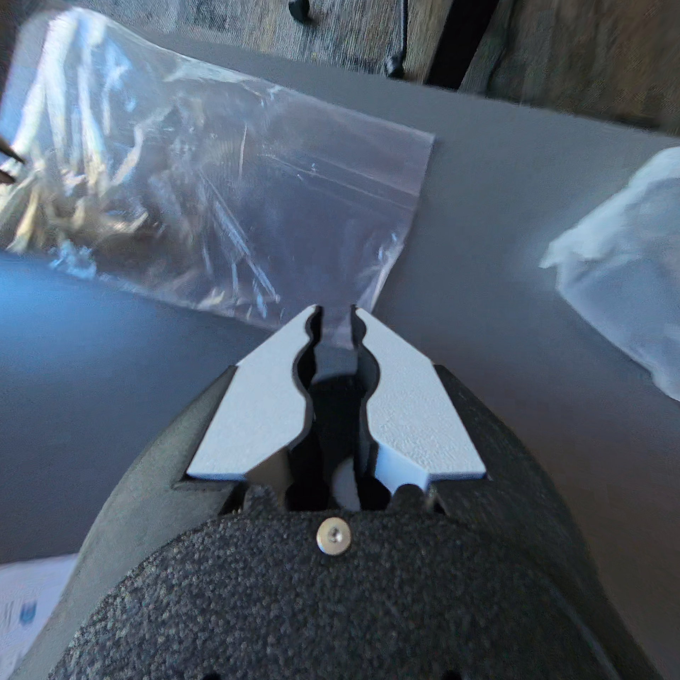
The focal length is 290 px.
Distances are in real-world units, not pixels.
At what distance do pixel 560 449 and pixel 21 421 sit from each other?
382 mm

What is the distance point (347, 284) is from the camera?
8.11 inches

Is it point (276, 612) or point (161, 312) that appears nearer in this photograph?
point (276, 612)

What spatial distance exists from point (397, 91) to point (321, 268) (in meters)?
0.146

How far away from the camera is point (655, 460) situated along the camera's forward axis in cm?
20.5

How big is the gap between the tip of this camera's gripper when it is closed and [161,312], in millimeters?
137

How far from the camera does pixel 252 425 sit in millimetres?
74

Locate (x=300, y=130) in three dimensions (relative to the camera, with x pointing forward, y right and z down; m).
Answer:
(0.211, -0.029, -0.155)

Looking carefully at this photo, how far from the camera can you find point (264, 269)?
0.206m

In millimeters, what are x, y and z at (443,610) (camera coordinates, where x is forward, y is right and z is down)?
(42, 15, 39)

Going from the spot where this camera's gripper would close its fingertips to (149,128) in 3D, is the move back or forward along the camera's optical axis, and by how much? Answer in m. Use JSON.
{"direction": "forward", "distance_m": 0.057}

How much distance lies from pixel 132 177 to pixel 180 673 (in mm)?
268

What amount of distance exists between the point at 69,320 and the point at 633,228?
0.365m

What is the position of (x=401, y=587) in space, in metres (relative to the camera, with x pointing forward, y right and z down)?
(0.044, 0.009, 0.038)

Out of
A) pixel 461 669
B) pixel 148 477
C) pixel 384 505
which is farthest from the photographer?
pixel 384 505

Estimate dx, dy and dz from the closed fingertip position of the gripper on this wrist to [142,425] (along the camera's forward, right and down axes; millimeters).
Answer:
(49, -138, 75)

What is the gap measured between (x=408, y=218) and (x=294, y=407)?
0.590 feet

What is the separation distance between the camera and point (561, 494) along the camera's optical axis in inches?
7.99

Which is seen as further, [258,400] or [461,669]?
[258,400]

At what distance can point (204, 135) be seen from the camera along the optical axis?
0.209 m

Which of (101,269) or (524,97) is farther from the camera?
(524,97)

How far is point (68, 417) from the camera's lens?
0.200 metres

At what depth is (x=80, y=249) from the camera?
20.5cm

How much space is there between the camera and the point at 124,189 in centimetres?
20.7

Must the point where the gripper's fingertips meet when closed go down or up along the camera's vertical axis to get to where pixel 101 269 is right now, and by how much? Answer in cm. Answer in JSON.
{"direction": "up", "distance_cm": 3.5}

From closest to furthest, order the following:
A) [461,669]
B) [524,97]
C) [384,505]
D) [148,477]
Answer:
[461,669] < [148,477] < [384,505] < [524,97]

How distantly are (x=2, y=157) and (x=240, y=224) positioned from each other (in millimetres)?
173
